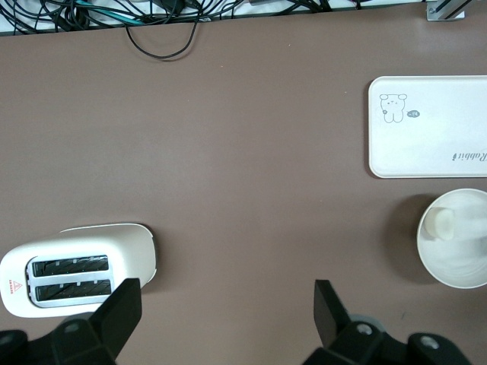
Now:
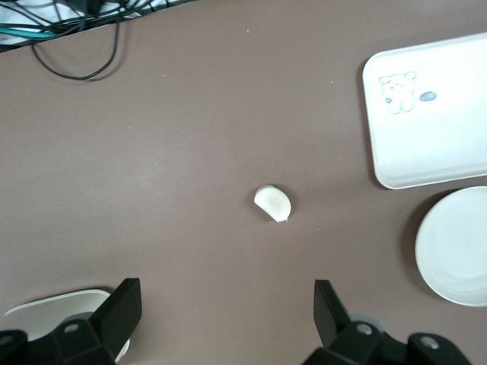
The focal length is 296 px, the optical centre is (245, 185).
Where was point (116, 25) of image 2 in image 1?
[194, 24]
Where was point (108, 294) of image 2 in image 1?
[145, 229]
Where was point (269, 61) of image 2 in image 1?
[302, 69]
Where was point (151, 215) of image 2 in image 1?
[191, 171]
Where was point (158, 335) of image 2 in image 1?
[179, 271]
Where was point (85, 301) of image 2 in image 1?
[129, 229]
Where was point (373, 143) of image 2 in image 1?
[370, 141]
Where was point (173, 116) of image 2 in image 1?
[222, 97]
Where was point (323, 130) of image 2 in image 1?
[334, 126]
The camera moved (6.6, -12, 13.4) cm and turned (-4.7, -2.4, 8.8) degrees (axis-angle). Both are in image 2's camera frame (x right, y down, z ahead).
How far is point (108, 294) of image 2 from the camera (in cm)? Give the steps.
In image 1: (145, 229)
Lens distortion: small
Corrected for the turn = (145, 229) rotated by (4.7, 2.4, -8.8) degrees = (165, 218)
Shift in y = 218 - 294 = -76 px
Pixels from centre = 218 - 185 = 33 px
Depth = (focal length × move down - pixels from centre × move ahead) / shift = (296 × (-12) - 33 × 13.4) / (-76) = (-3552 - 442.2) / (-76) = -3994.2 / (-76) = 52.6 cm
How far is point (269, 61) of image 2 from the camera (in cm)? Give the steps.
In image 1: (302, 69)
Lens distortion: small
Corrected for the turn = (302, 69) rotated by (4.7, 2.4, -8.8) degrees = (296, 30)
Shift in y = 30 - 61 = -31 px
Pixels from centre = 30 - 185 = -155 px
Depth = (focal length × move down - pixels from centre × move ahead) / shift = (296 × (-12) - (-155) × 13.4) / (-31) = (-3552 - (-2077)) / (-31) = -1475 / (-31) = 47.6 cm
